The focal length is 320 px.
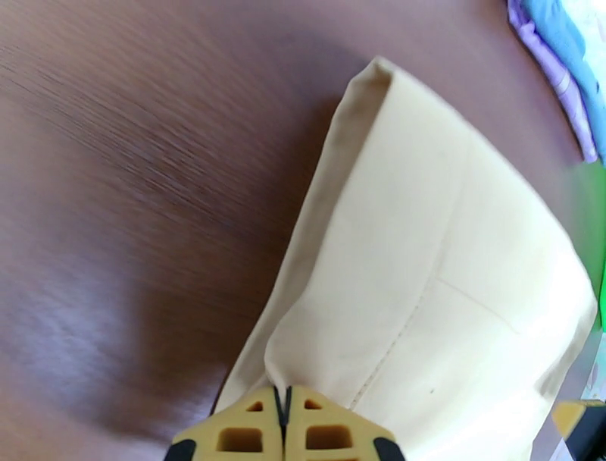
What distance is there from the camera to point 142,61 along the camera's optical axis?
9.0 cm

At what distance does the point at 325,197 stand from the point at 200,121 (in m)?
0.05

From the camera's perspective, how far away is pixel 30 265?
79 millimetres

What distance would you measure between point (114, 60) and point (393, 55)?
0.12 metres

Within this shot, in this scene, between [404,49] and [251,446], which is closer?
[251,446]

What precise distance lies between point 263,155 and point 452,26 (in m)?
0.16

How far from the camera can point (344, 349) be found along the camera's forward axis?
121 mm

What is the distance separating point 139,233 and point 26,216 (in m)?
0.04

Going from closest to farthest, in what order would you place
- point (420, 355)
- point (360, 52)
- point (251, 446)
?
point (251, 446), point (360, 52), point (420, 355)

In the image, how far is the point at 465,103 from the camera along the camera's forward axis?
5.81 inches

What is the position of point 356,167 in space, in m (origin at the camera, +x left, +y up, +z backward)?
(-0.026, 0.028, -0.121)

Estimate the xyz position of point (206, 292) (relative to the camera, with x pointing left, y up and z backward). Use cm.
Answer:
(2.7, -1.7, -10.3)

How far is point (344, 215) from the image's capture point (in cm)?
11.9

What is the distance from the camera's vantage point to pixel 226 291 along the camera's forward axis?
0.10 meters

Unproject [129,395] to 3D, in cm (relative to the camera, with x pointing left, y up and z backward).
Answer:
(5.7, -5.6, -9.2)

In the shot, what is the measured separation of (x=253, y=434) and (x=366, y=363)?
0.08 meters

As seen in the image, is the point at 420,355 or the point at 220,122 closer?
the point at 220,122

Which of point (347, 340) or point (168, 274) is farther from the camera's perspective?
point (347, 340)

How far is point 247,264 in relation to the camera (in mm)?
107

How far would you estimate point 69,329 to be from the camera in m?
0.09

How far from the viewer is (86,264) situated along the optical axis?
88mm

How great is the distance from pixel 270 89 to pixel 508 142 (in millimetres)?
164

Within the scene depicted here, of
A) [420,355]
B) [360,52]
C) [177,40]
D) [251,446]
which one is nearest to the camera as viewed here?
[251,446]
